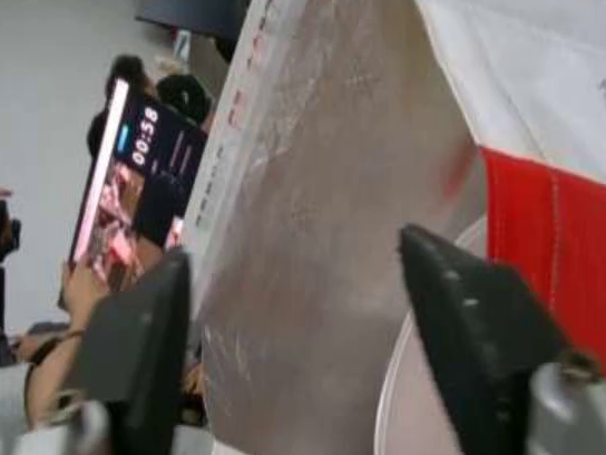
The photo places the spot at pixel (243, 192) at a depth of 40.4 centimeters.
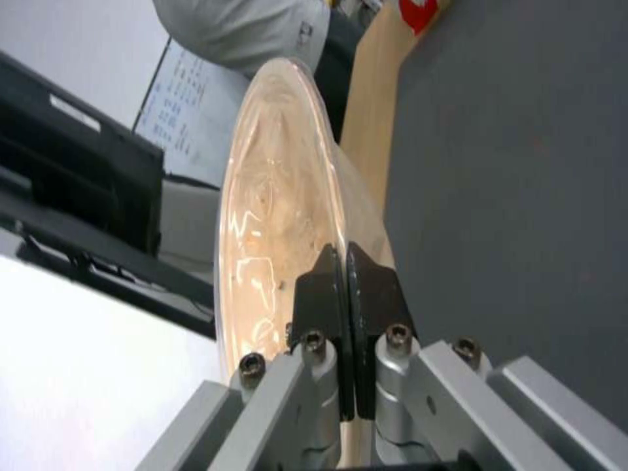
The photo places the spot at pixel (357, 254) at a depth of 12.9 centimeters.
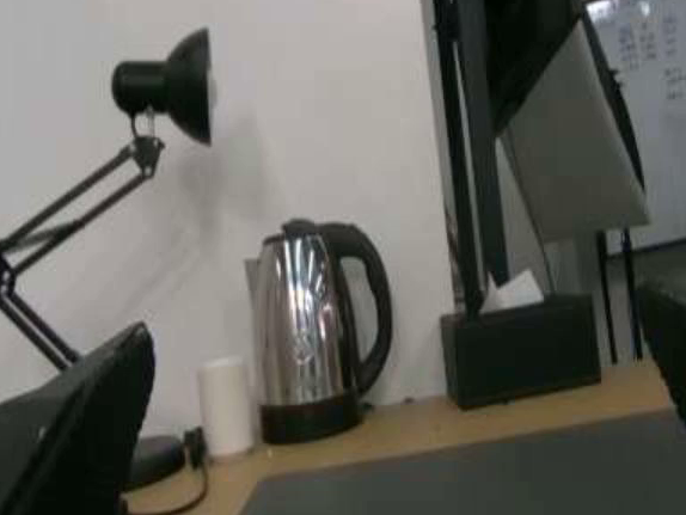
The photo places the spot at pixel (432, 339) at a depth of 94.1 centimeters.
